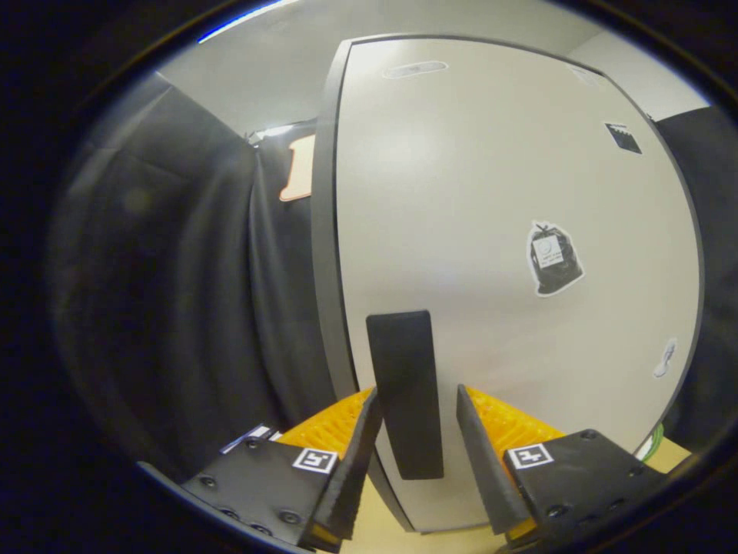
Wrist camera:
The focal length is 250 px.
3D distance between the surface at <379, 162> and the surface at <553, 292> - 5.9 inches
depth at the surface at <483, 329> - 5.4 inches
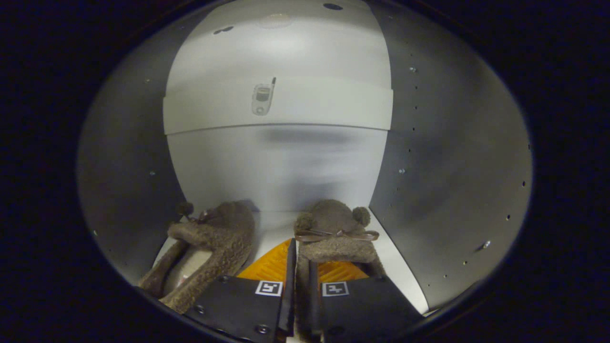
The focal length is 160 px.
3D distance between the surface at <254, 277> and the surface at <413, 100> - 9.6 inches
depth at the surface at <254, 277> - 2.9 inches
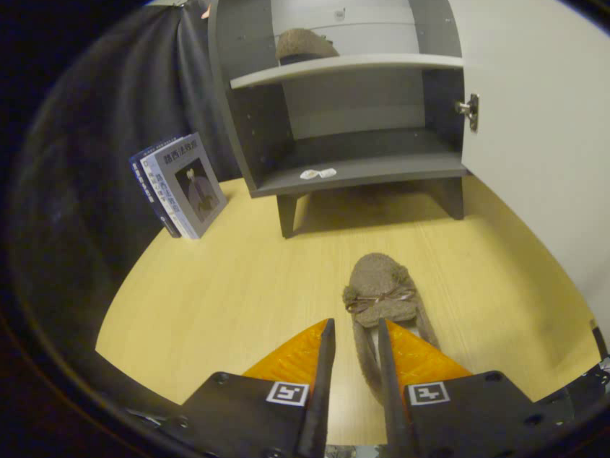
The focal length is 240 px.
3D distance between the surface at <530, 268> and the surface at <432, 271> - 7.1 inches
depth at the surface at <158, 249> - 21.7 inches
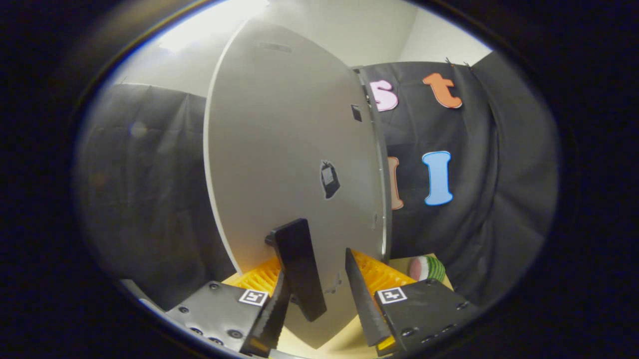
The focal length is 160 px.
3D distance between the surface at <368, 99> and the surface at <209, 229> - 41.1 inches
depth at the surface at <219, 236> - 31.9 inches
